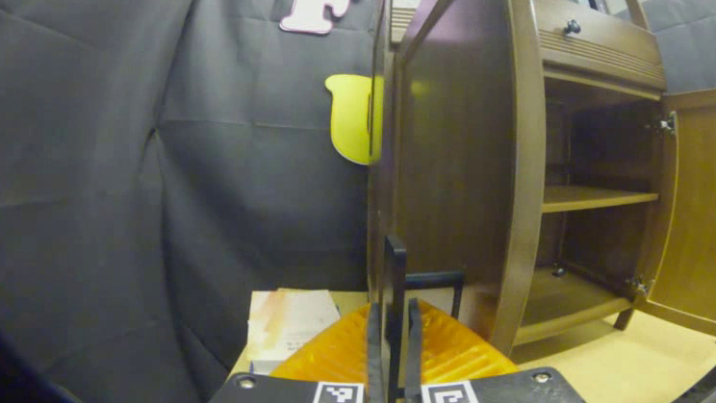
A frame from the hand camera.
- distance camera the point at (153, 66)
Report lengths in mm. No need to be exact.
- 275 mm
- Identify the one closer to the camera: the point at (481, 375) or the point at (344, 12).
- the point at (481, 375)
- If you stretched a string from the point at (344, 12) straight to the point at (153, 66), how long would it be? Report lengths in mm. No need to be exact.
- 265 mm
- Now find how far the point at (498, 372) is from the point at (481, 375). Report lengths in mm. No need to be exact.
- 5 mm
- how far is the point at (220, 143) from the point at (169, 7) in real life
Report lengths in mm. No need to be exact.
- 219 mm
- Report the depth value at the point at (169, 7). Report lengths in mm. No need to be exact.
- 257 mm
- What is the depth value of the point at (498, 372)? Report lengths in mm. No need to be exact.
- 69 mm
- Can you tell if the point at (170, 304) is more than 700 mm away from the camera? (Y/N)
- N
